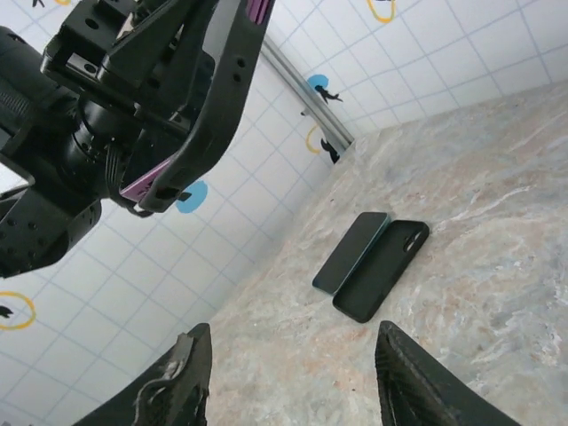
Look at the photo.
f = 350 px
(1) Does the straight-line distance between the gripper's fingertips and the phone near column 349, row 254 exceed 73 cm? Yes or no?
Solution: no
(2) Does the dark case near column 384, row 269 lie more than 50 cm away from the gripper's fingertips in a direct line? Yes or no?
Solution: no
